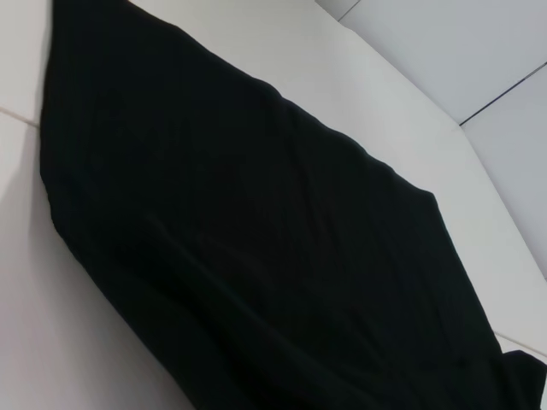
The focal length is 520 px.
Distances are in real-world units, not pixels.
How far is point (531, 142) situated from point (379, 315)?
76.4 centimetres

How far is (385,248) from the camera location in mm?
507

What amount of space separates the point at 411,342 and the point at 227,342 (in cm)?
21.1

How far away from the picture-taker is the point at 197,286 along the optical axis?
0.293 meters

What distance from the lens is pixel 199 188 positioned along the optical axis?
1.156 feet

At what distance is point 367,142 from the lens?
656mm

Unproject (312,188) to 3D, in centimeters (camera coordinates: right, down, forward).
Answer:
(4.0, -1.8, 47.0)

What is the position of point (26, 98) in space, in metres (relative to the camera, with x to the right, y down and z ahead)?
(-0.134, -0.061, 0.292)

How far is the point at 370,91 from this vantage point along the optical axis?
79.6cm

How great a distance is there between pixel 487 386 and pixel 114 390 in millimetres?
379

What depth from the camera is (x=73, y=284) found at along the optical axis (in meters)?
0.246

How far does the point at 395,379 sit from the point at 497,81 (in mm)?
875

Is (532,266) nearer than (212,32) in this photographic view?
No

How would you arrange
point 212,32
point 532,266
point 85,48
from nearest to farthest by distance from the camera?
point 85,48, point 212,32, point 532,266

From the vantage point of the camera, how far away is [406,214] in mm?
598

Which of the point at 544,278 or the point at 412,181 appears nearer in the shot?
the point at 412,181

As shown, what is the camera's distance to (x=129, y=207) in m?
0.296

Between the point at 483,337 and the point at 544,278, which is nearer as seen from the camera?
the point at 483,337

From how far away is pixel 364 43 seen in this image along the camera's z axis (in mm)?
947

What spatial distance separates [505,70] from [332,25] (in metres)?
0.428

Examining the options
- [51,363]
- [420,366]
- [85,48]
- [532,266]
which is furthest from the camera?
[532,266]

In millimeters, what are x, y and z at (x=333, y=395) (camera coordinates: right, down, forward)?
(41, 115, 322)

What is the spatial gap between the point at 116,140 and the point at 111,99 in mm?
36
